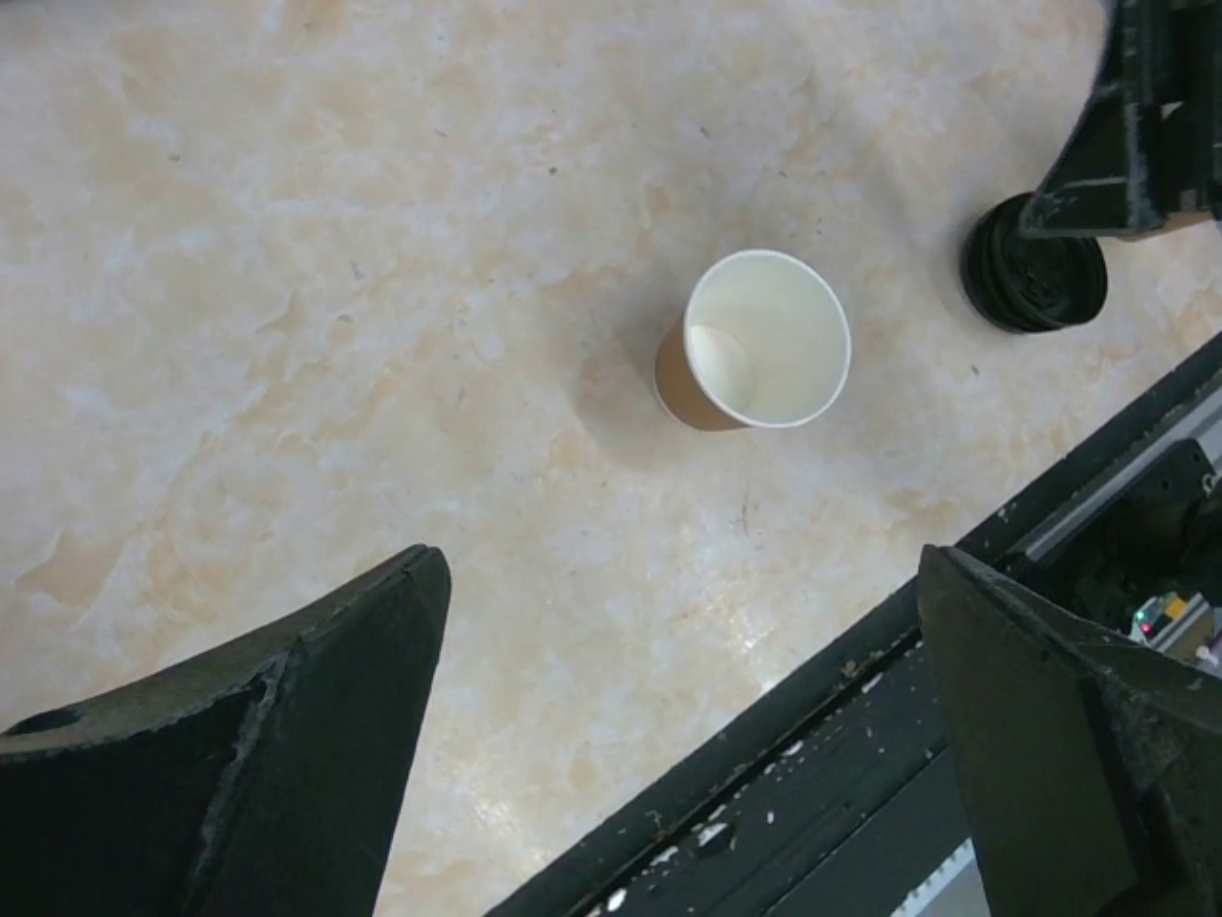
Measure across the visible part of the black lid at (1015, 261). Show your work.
Real size ≈ 10.0 cm
Opposite edges: (973, 232), (1093, 317)
Size in the image = √((1093 − 973)² + (317 − 232)²) = 147 px
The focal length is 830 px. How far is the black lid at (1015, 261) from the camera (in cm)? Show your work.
Distance from the camera = focal length × real size ÷ size in the image = 830 × 10.0 ÷ 147 = 56.5 cm
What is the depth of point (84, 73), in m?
0.392
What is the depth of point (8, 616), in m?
0.356
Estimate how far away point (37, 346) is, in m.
0.371
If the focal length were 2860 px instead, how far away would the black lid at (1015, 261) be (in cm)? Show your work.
Distance from the camera = focal length × real size ÷ size in the image = 2860 × 10.0 ÷ 147 = 194.6 cm
